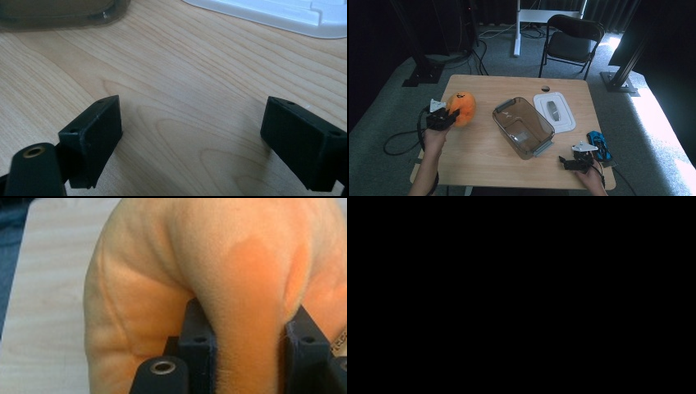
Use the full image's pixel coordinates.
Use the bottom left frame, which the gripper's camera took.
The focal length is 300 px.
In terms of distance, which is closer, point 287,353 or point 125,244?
point 287,353

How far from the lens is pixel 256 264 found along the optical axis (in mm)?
78

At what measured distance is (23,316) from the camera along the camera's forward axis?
30.9 cm

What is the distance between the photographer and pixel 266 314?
0.255 feet

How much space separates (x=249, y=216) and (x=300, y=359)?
4.0 cm

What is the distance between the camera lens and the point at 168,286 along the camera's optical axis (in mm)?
103

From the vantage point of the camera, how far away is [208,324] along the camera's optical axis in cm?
8.4

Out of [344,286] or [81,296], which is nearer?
[344,286]

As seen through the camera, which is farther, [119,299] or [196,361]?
[119,299]

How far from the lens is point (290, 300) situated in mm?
82

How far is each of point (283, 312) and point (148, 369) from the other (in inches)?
1.54

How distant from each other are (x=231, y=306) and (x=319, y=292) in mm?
45

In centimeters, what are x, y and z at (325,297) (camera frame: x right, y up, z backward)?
(5.6, -0.1, -10.6)

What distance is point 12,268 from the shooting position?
4.153 ft

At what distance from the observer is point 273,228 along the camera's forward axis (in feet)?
0.27

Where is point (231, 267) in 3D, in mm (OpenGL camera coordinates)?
(15, 7, -79)

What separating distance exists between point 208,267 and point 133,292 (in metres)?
0.03

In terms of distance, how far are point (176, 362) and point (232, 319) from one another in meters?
0.02

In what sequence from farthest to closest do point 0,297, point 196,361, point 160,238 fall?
1. point 0,297
2. point 160,238
3. point 196,361

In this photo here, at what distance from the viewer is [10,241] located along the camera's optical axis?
53.94 inches

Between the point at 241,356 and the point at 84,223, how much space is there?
37.0 cm

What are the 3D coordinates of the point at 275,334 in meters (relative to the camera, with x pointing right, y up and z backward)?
(0.027, -0.010, -0.078)

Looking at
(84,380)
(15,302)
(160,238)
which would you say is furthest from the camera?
(15,302)
